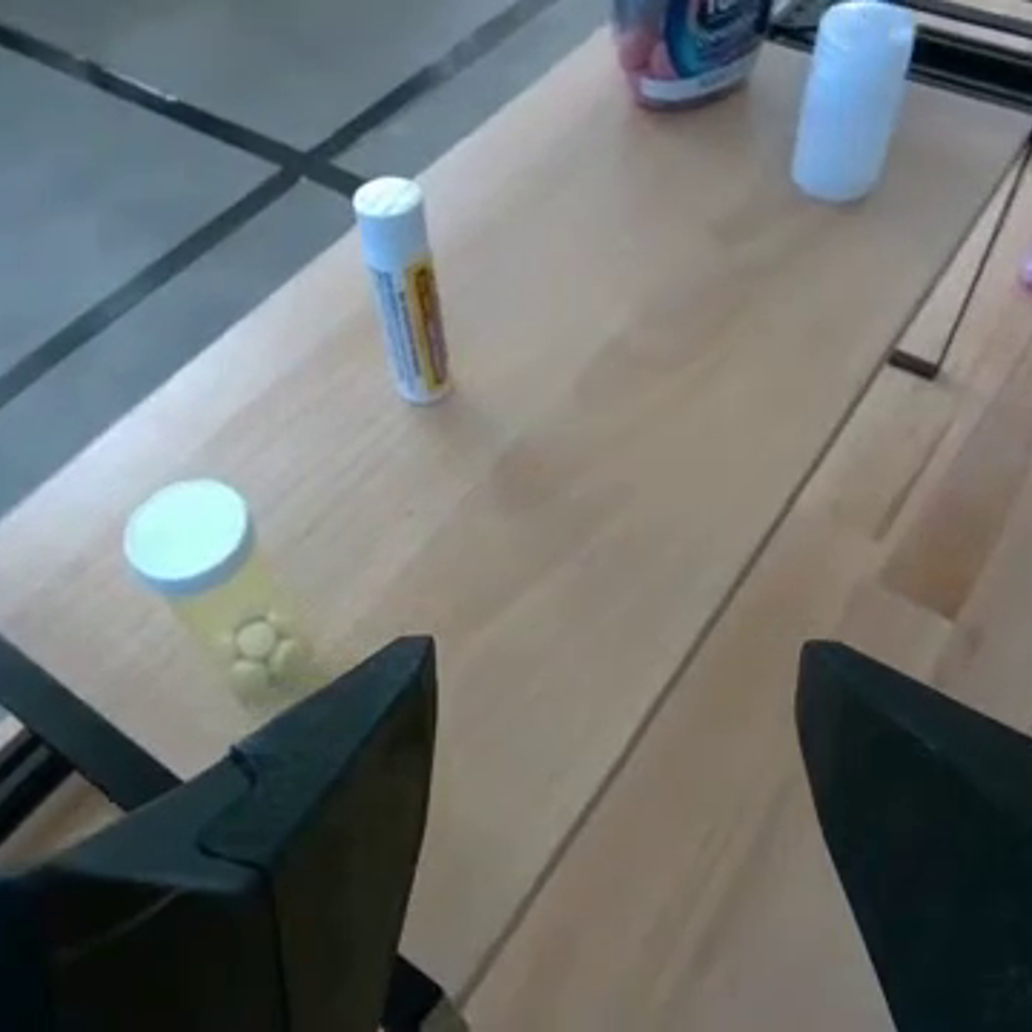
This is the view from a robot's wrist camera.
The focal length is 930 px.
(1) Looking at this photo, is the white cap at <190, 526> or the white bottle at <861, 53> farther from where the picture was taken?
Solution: The white bottle
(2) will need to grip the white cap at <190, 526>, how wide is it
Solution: 2.7 centimetres
